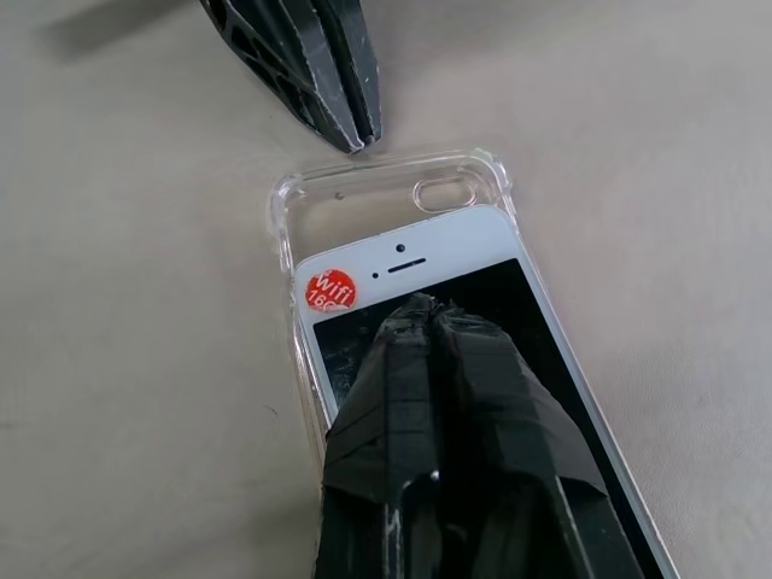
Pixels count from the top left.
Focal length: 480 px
[INFO] distance from camera to the round red sticker (cm): 11
[INFO] distance from the round red sticker to the white smartphone (cm): 3
[INFO] the white smartphone camera range (cm): 11
